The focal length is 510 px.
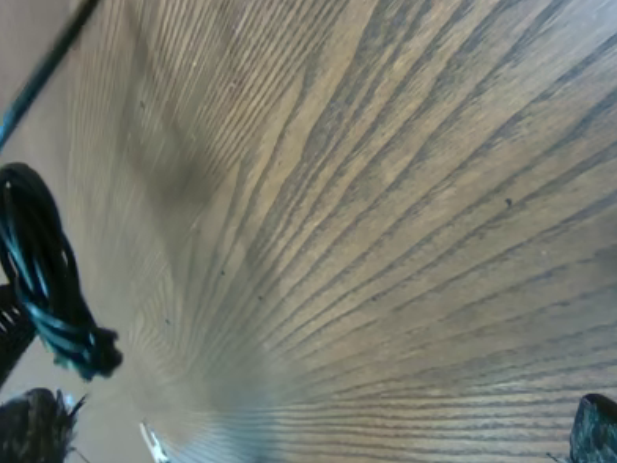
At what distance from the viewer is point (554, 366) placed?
0.451ft

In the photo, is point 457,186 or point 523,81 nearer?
point 523,81

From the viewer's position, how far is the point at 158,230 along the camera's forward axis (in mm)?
371

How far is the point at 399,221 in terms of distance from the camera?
0.163m

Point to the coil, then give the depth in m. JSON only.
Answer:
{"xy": [40, 273], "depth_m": 0.211}

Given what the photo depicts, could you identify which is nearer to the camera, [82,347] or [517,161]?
[517,161]

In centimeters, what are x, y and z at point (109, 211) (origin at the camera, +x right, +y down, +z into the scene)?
(-17.7, -1.8, 46.2)

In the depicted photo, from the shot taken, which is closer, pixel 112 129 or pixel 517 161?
pixel 517 161

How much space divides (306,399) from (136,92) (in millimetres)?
199

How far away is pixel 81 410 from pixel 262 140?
855mm

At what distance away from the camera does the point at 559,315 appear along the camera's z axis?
5.10 inches

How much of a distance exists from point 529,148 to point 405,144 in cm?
3.9

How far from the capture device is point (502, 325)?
146 millimetres

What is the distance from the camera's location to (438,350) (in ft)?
0.573

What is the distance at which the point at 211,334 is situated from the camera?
37.4 cm

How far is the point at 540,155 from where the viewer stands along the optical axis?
0.115 m

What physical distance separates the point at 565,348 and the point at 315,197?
0.330 feet

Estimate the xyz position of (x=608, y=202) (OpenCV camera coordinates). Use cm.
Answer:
(6.5, -0.6, 10.8)
